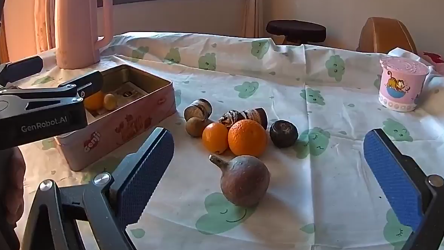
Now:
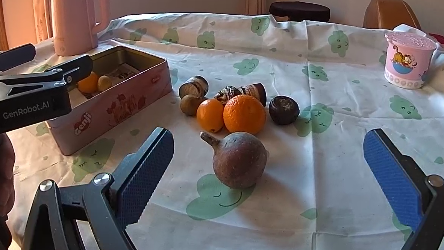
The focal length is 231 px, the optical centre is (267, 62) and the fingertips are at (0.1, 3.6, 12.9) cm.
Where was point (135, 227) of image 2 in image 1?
[148, 241]
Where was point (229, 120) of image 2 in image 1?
[234, 143]
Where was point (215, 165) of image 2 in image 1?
[223, 185]
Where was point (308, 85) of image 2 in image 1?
[306, 109]
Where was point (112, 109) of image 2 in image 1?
[120, 128]
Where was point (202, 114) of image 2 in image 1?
[207, 137]
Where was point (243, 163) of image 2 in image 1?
[249, 184]
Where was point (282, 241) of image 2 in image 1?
out of view
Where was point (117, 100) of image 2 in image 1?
[125, 120]
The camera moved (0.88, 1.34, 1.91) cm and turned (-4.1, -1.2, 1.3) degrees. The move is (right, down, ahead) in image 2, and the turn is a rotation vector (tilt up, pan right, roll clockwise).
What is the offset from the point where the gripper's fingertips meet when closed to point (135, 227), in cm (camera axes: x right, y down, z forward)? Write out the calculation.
In image 1: (148, 241)
Lens distortion: too large to triangulate
Depth by eye ≈ 12.2 cm
Right of the camera ≈ -10.2 cm
Down from the camera ≈ 12.7 cm
From the fingertips = (right, down, depth) − fingertips = (-10.2, 12.7, 12.2) − (0.1, 3.6, 12.9) = (-10.3, 9.1, -0.7) cm
Between the fingers? no
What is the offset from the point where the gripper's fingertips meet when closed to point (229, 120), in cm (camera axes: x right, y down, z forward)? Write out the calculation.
In image 1: (234, 143)
Lens distortion: too large to triangulate
Depth by eye ≈ 23.4 cm
Right of the camera = (x − centre x) × depth ÷ focal length = (229 − 267) × 23.4 ÷ 231 = -3.8 cm
Down from the camera = (y − centre y) × depth ÷ focal length = (120 − 62) × 23.4 ÷ 231 = 5.9 cm
From the fingertips = (right, down, depth) − fingertips = (-3.8, 5.9, 23.4) − (0.1, 3.6, 12.9) = (-3.9, 2.3, 10.5) cm
Between the fingers? no
